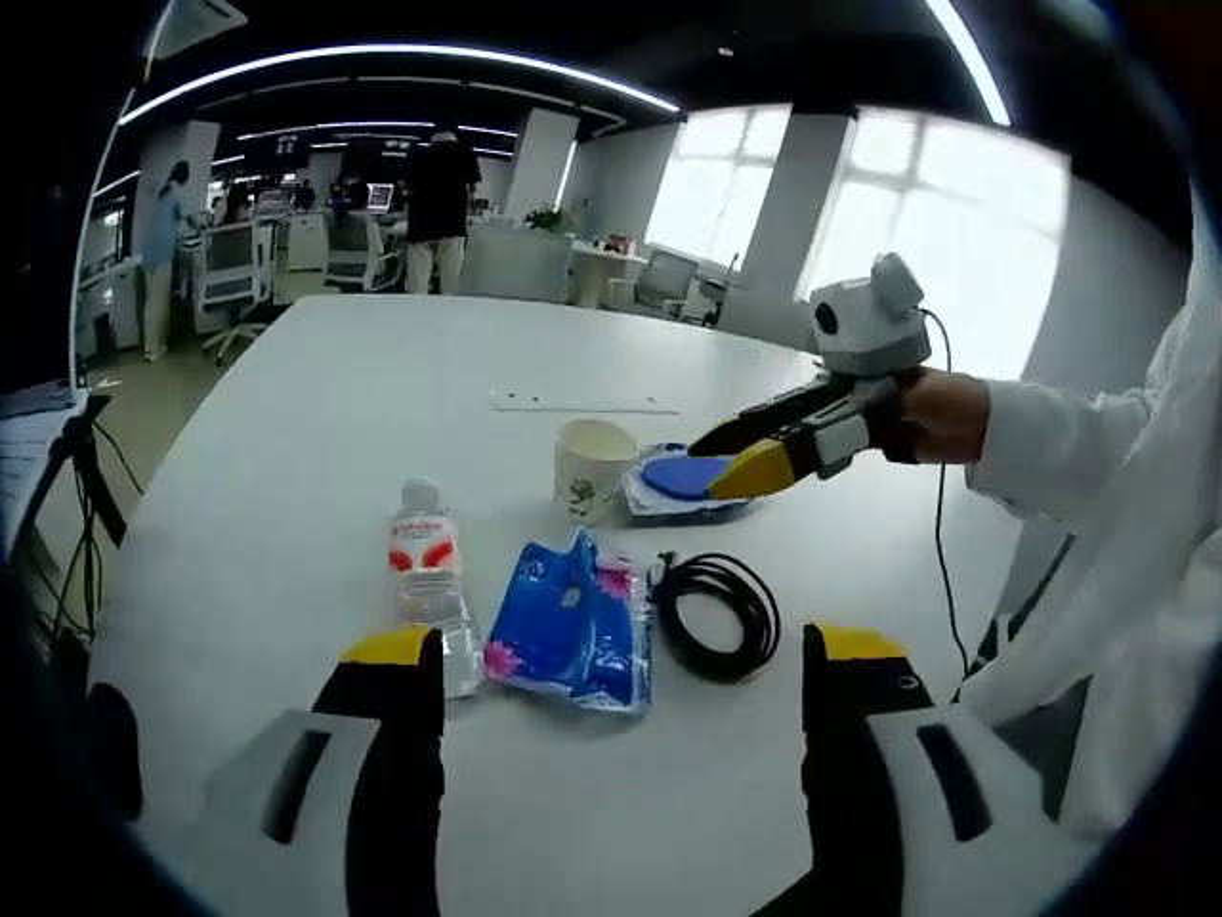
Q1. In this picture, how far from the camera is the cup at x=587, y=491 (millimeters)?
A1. 341 mm

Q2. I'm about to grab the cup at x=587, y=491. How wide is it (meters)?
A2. 0.059 m

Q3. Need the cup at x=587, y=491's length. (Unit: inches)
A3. 3.5 in

